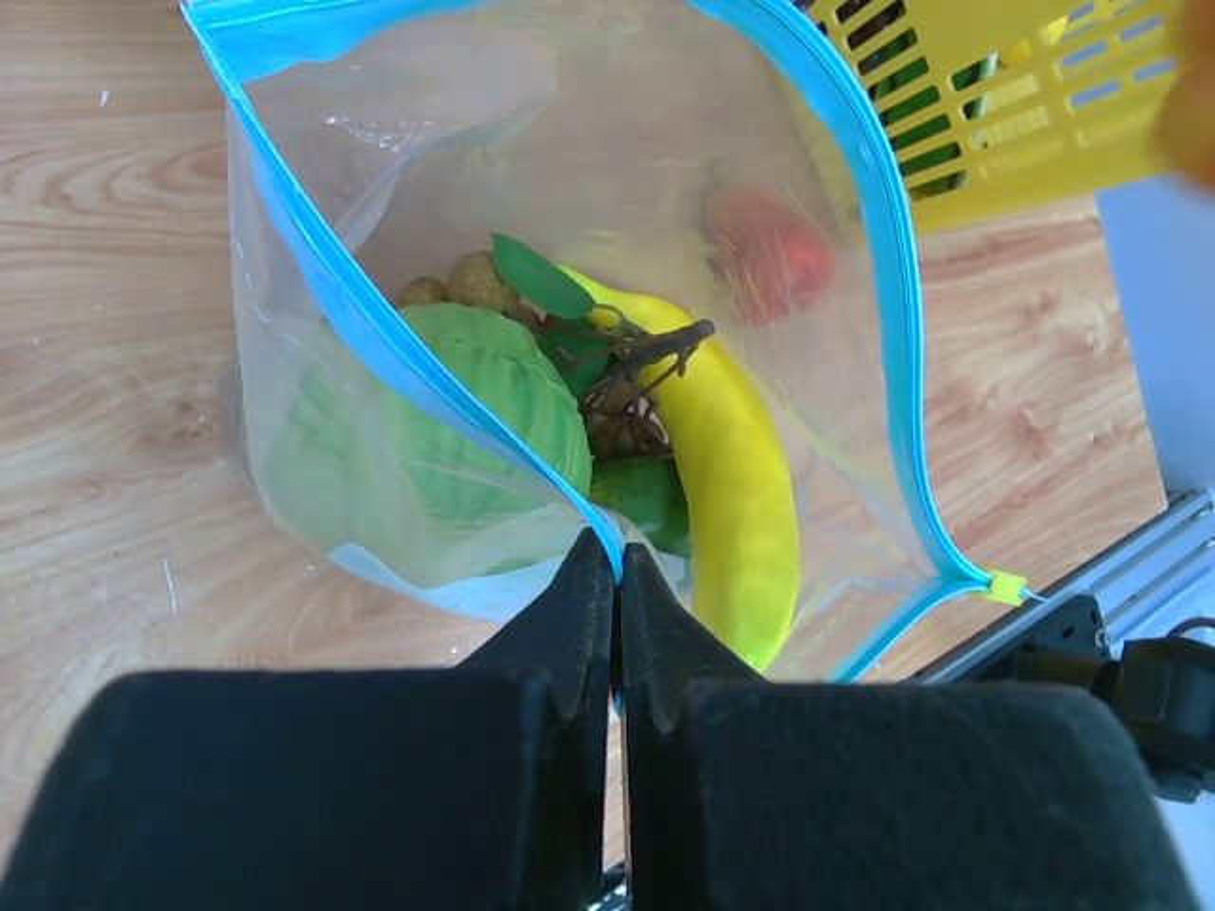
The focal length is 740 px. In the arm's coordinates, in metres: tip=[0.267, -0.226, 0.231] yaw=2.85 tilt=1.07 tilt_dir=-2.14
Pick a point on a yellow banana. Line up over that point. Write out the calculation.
Yellow banana: at (731, 464)
Spot straight below the gripper: (405, 551)
Offset right in the image ≈ 0.071 m
Offset up in the image ≈ 0.030 m
Image right, in the arm's axes = (cos(yaw), sin(yaw)) = (cos(2.85), sin(2.85)) = (-0.958, 0.287)
Image up, in the arm's axes = (-sin(yaw), cos(yaw)) = (-0.287, -0.958)
Move = offset right * image right + offset up * image up = 0.071 * (-0.958, 0.287) + 0.030 * (-0.287, -0.958) = (-0.077, -0.008) m
Target = tip + move = (0.267, -0.226) + (-0.077, -0.008) = (0.190, -0.234) m
Length of the move = sqrt((-0.077)^2 + (-0.008)^2) = 0.077 m
Lined up before the move (within 0.02 m)? 0.077 >= 0.02, so no
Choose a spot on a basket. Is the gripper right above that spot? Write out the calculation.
Basket: at (1014, 105)
Spot straight below the gripper: (405, 551)
Offset right in the image ≈ 0.232 m
Offset up in the image ≈ 0.209 m
Image right, in the arm's axes = (cos(yaw), sin(yaw)) = (cos(2.85), sin(2.85)) = (-0.958, 0.287)
Image up, in the arm's axes = (-sin(yaw), cos(yaw)) = (-0.287, -0.958)
Move = offset right * image right + offset up * image up = 0.232 * (-0.958, 0.287) + 0.209 * (-0.287, -0.958) = (-0.282, -0.134) m
Target = tip + move = (0.267, -0.226) + (-0.282, -0.134) = (-0.015, -0.360) m
Length of the move = sqrt((-0.282)^2 + (-0.134)^2) = 0.312 m
Lined up (within 0.02 m)? 0.312 >= 0.02, so no
